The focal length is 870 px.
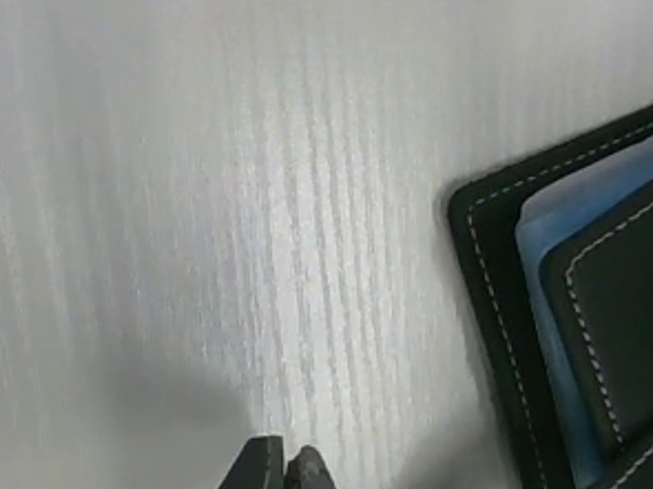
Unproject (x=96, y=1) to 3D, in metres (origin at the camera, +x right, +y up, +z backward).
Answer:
(-0.036, 0.037, -0.137)

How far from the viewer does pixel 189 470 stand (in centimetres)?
15.1

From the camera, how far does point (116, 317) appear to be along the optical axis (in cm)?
14.3

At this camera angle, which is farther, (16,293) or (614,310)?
(614,310)

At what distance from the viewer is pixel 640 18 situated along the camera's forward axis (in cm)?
17.7

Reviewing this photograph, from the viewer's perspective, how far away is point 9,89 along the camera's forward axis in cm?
13.3

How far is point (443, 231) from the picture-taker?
0.544ft

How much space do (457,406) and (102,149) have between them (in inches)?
3.31

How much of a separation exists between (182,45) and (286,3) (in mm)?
19

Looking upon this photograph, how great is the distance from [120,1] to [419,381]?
0.284 ft

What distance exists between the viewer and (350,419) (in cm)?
16.3

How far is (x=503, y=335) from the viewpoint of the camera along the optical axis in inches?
6.49

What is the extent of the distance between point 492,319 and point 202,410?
2.25 inches

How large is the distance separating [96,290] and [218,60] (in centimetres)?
4.3

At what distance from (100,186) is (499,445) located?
0.095 m

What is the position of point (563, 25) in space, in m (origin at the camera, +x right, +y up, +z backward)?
(0.044, 0.040, -0.171)

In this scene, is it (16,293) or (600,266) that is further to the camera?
(600,266)

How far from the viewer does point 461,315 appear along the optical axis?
0.169 metres

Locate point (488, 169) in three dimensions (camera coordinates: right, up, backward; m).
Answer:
(0.030, 0.014, -0.168)

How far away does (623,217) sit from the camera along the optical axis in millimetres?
158

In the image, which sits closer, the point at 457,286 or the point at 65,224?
the point at 65,224
